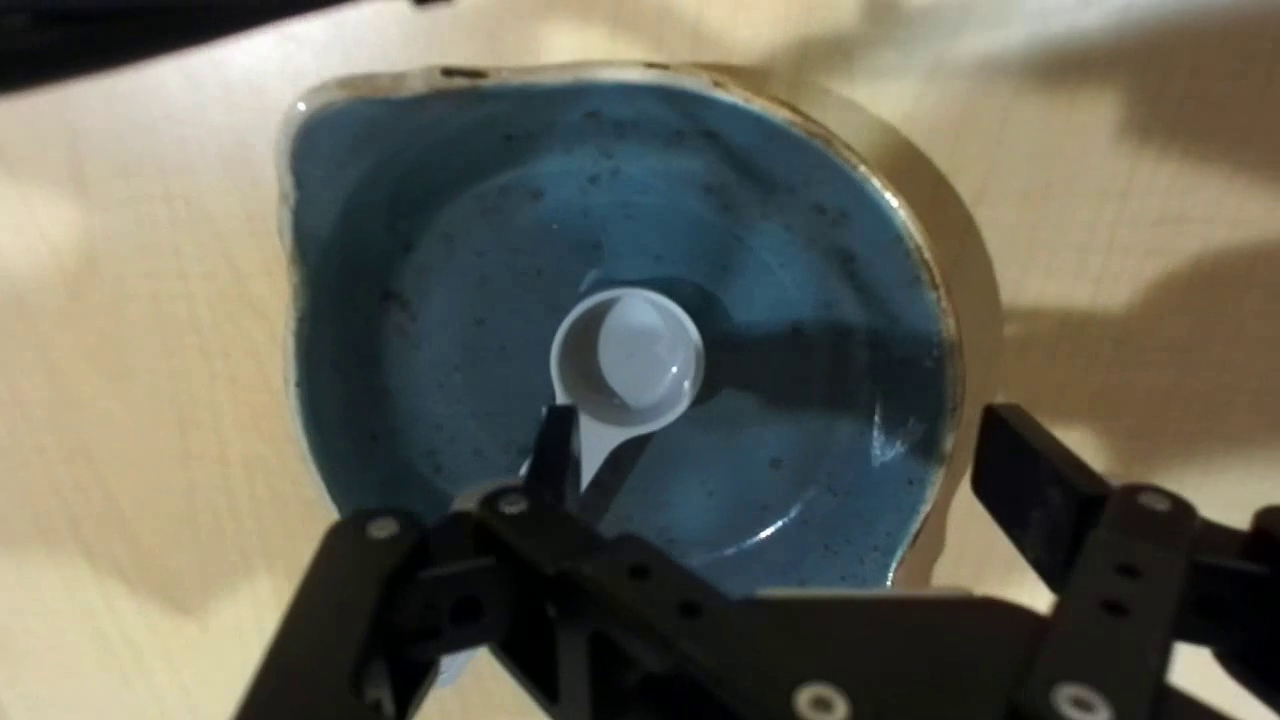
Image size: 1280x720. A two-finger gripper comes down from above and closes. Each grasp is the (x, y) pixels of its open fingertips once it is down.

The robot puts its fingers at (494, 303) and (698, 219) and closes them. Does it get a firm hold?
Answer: No

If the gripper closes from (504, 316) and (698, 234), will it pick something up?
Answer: No

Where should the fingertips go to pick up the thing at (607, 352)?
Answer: [[525, 326], [739, 368]]

